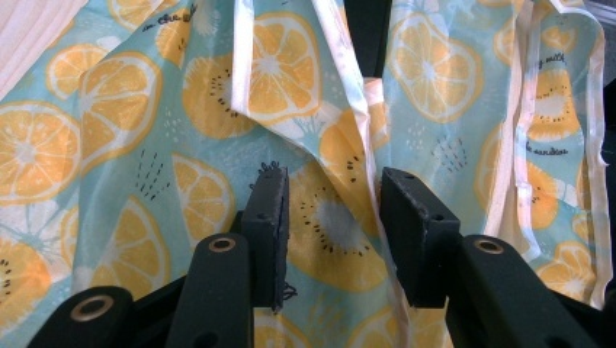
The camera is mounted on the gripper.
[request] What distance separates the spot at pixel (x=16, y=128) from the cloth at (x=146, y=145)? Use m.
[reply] I get 0.084 meters.
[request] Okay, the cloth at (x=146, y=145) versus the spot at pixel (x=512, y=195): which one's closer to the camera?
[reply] Pretty sure it's the cloth at (x=146, y=145).
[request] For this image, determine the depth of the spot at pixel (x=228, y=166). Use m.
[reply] Its depth is about 0.124 meters.
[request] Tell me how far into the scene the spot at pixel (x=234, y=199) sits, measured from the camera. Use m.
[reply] Roughly 0.120 meters.
